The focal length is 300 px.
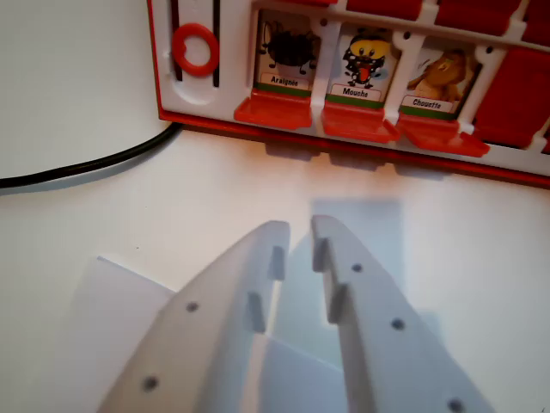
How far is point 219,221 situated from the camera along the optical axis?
142 millimetres

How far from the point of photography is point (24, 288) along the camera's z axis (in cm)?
13.6

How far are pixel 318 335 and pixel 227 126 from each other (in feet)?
0.34

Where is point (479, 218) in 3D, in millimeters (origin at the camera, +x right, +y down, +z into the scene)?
(95, 10, 142)

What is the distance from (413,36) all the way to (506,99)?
0.04 metres

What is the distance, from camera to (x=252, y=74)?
12.5 cm

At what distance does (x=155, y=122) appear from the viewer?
0.15 m

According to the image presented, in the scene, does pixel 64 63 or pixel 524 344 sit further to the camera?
pixel 64 63

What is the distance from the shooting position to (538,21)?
101 millimetres

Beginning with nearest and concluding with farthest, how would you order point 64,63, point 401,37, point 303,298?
point 401,37 → point 303,298 → point 64,63

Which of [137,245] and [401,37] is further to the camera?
[137,245]

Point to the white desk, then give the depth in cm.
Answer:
(77,69), 15.7 cm

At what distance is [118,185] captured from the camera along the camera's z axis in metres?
0.15

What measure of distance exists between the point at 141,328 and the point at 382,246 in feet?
0.38

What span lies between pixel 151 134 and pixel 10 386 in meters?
0.13

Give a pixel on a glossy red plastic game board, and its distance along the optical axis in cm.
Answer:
[507,103], 11.8 cm

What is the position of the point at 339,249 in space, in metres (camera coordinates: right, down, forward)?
(0.017, 0.014, 0.084)

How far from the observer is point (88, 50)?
0.16 meters

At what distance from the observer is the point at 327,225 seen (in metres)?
0.10

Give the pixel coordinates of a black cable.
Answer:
(94, 165)
